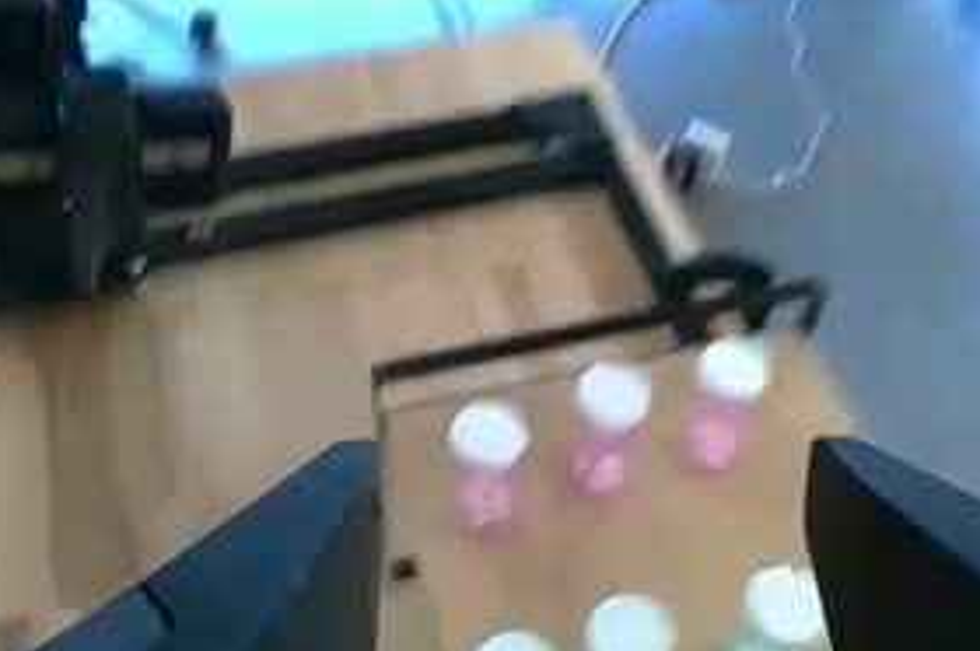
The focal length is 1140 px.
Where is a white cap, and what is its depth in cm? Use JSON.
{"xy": [628, 631], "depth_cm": 36.6}
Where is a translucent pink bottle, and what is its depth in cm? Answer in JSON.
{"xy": [736, 358], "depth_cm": 43.9}
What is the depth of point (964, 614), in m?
0.078
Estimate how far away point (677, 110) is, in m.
2.172
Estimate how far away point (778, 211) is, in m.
1.995
